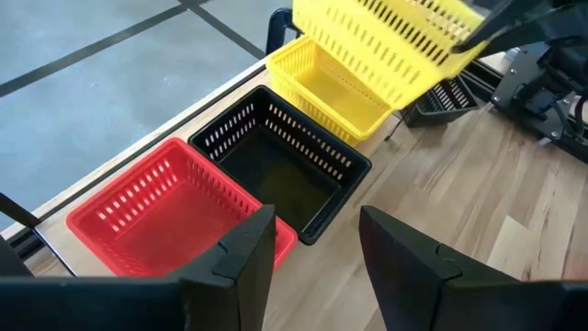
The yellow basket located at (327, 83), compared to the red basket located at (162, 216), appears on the right side in the image.
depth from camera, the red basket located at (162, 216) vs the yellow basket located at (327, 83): closer
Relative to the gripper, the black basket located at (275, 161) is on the left.
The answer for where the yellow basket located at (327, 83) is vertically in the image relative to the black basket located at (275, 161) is up.
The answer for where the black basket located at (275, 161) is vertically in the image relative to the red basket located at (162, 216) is up.
